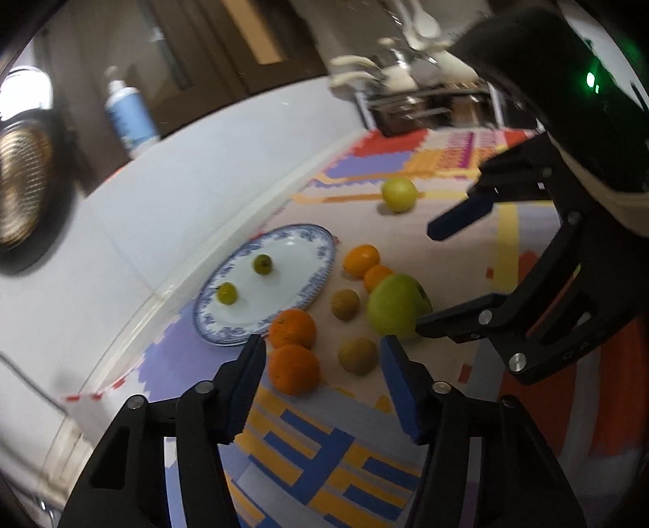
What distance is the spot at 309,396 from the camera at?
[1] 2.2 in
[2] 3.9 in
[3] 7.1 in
3
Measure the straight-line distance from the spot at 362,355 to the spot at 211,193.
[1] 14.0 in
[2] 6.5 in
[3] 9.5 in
1
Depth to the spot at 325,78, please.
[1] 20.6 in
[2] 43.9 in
1
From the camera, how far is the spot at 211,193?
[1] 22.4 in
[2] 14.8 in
2
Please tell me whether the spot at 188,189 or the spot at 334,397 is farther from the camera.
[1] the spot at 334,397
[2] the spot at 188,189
2
